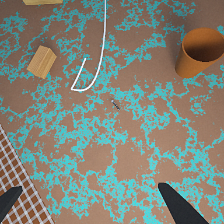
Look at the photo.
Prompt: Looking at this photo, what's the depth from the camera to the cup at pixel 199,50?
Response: Its depth is about 353 millimeters.

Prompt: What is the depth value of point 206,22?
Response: Approximately 410 millimeters.

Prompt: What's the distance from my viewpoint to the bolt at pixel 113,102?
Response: 378 millimeters from the camera.

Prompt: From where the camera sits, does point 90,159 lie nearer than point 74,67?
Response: Yes

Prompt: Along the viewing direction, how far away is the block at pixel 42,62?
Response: Roughly 392 millimeters.

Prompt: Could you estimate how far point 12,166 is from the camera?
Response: The camera is 997 millimeters from point 12,166.

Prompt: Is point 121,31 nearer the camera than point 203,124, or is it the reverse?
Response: Point 203,124 is closest.

